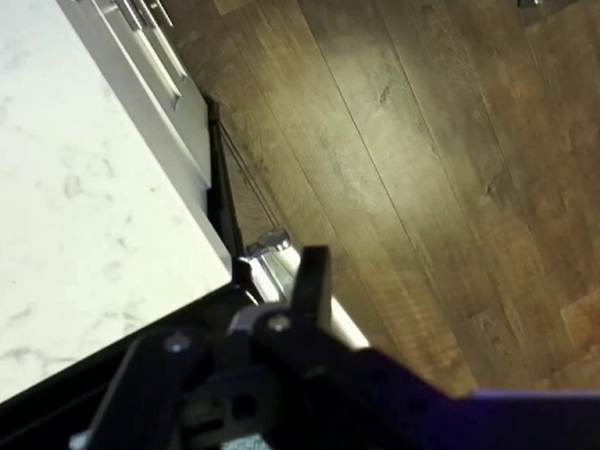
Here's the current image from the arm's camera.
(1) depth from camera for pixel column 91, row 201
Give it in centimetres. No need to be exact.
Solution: 35 cm
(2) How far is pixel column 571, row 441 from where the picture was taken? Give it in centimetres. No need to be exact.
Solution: 8 cm
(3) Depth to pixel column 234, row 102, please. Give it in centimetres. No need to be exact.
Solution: 121 cm
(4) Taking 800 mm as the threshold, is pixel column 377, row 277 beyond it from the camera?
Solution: yep
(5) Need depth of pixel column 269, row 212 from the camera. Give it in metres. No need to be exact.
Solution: 1.29 m
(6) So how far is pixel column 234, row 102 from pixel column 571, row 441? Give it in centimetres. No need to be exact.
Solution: 117 cm
